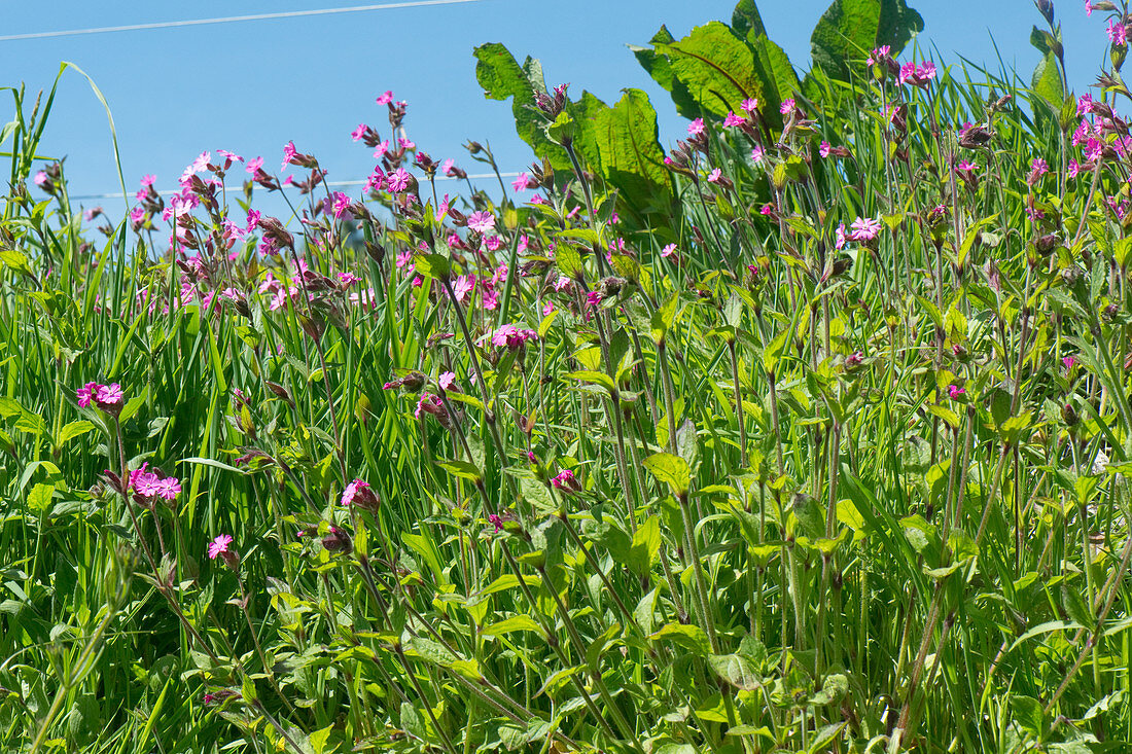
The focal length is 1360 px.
the green leaf near (629, 152) camera depth: 1.6 m
